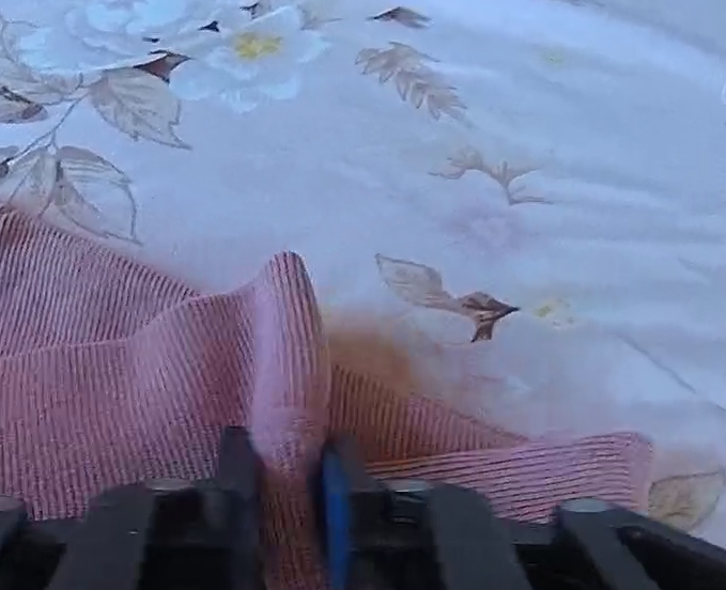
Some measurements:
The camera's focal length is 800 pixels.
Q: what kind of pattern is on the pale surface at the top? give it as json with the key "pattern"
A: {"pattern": "flowers and leaves"}
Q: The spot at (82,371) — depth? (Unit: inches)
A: 6.0 in.
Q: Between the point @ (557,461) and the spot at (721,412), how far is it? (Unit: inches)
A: 2.9 in.
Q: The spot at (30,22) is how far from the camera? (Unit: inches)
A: 11.2 in.
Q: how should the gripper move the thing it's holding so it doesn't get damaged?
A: keep a gentle but firm grip and lift it slowly so it doesn't stretch or snag.
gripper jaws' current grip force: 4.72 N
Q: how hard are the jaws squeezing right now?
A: 4.72 N
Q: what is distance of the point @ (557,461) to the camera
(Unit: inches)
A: 5.9 in.
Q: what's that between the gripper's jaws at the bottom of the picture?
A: a fold of pink ribbed fabric
